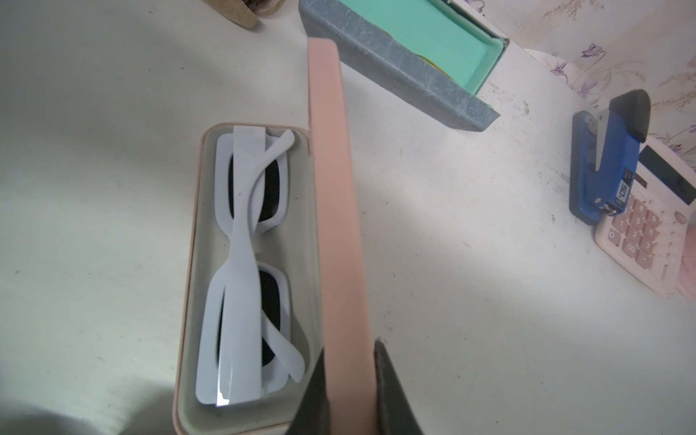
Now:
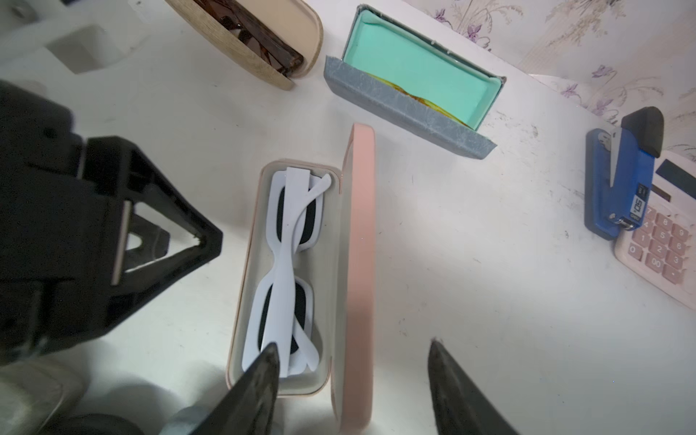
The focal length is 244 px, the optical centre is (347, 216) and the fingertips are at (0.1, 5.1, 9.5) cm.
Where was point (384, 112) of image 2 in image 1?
[373, 67]
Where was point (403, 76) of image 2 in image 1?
[395, 25]
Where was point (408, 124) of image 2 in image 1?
[401, 83]
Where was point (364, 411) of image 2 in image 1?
out of view
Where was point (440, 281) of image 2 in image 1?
[429, 268]
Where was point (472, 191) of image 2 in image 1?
[464, 169]
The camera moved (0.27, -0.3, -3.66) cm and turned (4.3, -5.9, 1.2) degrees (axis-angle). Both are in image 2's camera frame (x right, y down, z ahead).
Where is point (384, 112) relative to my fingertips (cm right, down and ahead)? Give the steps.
Match in image 1: (373, 67)
Lens distortion: small
With the camera's turn undone = (373, 67) rotated by (-4.3, 5.9, -1.2) degrees = (394, 88)
Disparity in y = 88 − 112 = -24 px
Pixels from centre = 88 − 216 = -128 px
Depth = (focal length × move down − pixels from centre × move ahead) ÷ disparity = (244 × (-0.3) − (-128) × (-3.66)) ÷ (-24) = (-73.2 − 468.48) ÷ (-24) = -541.68 ÷ (-24) = 22.6 cm
Right of the camera ≈ 3.5 cm
Down from the camera ≈ -8.9 cm
Offset = (right, down, depth) − fingertips = (3.5, -8.9, 22.6) − (0.1, 5.1, 9.5) = (3.4, -14.0, 13.1) cm
Between the fingers? no
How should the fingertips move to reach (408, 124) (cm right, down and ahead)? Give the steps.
Match in image 1: (401, 83)
Lens distortion: small
With the camera's turn undone = (401, 83) rotated by (-4.3, 5.9, -1.2) degrees = (423, 101)
Disparity in y = 101 − 124 = -23 px
Pixels from centre = 101 − 216 = -115 px
Depth = (focal length × move down − pixels from centre × move ahead) ÷ disparity = (244 × (-0.3) − (-115) × (-3.66)) ÷ (-23) = (-73.2 − 420.9) ÷ (-23) = -494.1 ÷ (-23) = 21.5 cm
Right of the camera ≈ 5.4 cm
Down from the camera ≈ -7.6 cm
Offset = (right, down, depth) − fingertips = (5.4, -7.6, 21.5) − (0.1, 5.1, 9.5) = (5.3, -12.7, 12.0) cm
Between the fingers? no
